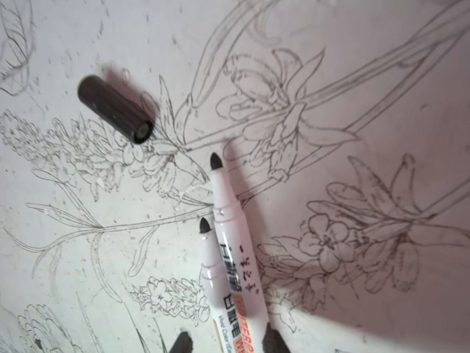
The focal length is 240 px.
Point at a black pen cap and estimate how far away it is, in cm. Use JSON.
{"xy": [99, 96], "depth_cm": 10.6}
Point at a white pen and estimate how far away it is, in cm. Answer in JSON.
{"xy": [232, 230], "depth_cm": 9.6}
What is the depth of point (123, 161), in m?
0.127
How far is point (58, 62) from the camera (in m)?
0.127
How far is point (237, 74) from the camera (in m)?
0.090
